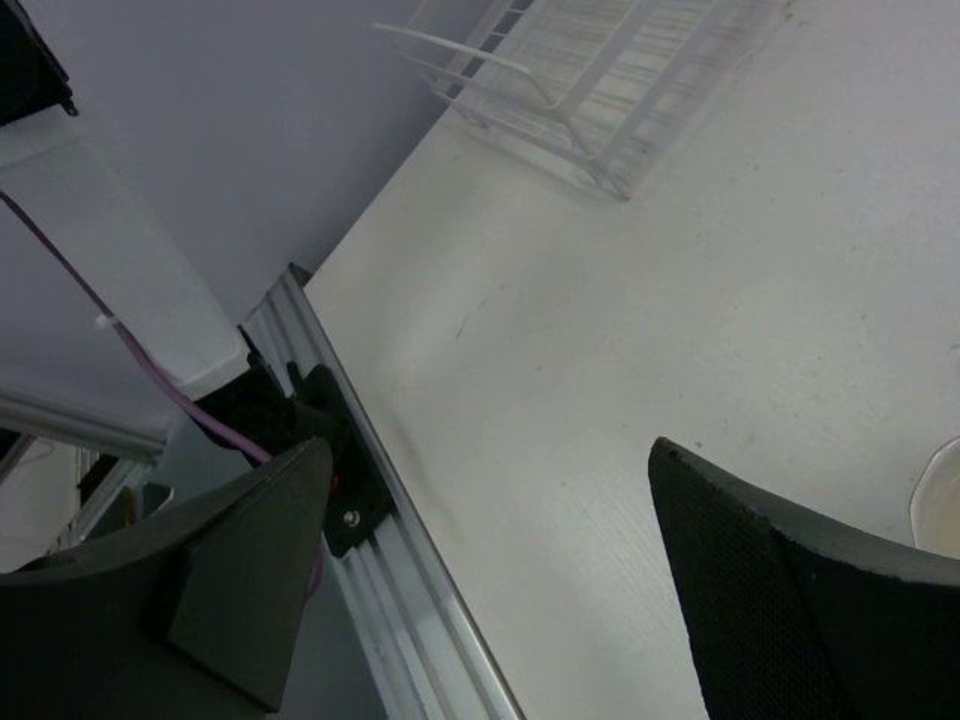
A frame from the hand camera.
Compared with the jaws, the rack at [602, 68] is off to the right.
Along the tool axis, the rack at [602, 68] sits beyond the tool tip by 304 mm.
